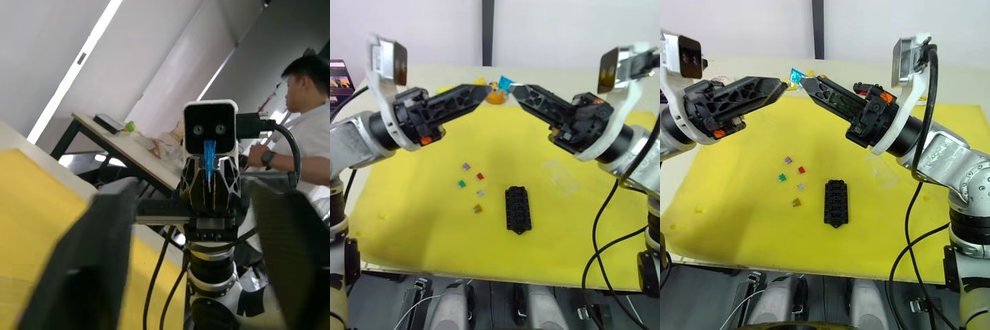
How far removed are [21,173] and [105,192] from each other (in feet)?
1.92

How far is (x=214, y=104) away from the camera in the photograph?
215 mm

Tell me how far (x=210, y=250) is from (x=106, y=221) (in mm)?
224

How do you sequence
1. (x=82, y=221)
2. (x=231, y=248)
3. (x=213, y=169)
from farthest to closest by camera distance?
(x=231, y=248), (x=213, y=169), (x=82, y=221)

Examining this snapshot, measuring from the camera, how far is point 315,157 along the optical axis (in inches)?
41.12

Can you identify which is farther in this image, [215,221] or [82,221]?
[215,221]

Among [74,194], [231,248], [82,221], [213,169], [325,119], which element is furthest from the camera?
[325,119]

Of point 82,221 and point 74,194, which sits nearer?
point 82,221

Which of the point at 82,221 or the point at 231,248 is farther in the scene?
the point at 231,248

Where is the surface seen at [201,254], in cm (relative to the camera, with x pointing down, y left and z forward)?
(9.5, -3.9, 28.7)

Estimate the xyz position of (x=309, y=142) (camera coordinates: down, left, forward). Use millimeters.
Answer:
(-93, -600, 1106)

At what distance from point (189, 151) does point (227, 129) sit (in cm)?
3.5

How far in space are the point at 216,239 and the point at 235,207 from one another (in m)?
0.04

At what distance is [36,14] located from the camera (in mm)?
1040

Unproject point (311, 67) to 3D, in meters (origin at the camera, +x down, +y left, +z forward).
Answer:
(-0.424, -0.640, 1.157)

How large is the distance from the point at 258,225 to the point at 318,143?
3.816ft

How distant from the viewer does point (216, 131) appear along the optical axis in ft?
0.71

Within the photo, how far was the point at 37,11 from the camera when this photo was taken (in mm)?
1040

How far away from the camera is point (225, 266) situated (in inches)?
12.34

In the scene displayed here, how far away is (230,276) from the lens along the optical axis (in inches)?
12.71

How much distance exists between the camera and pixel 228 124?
0.707 feet

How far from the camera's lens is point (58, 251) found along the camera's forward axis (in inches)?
2.54

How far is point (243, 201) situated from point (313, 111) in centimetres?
115.5
